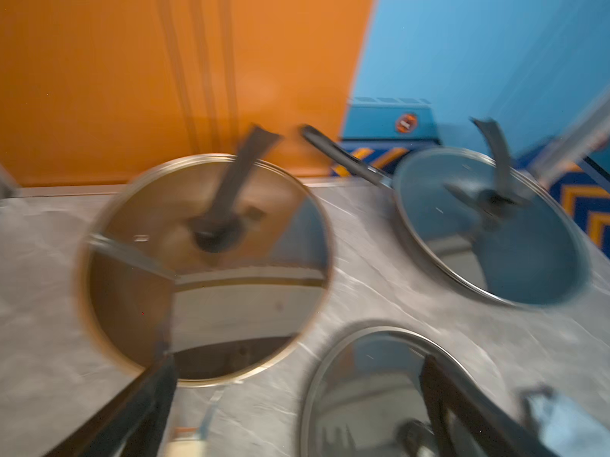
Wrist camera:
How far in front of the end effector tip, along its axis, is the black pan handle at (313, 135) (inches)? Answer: 15.5 in.
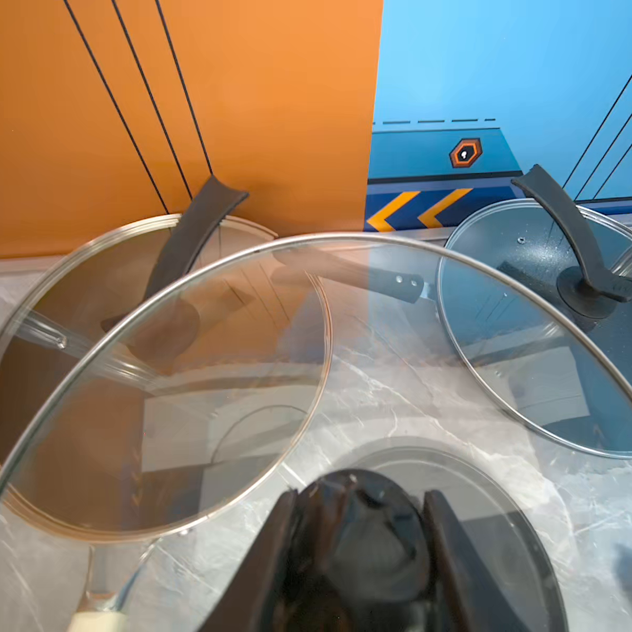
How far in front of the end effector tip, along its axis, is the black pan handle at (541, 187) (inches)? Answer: 12.2 in.
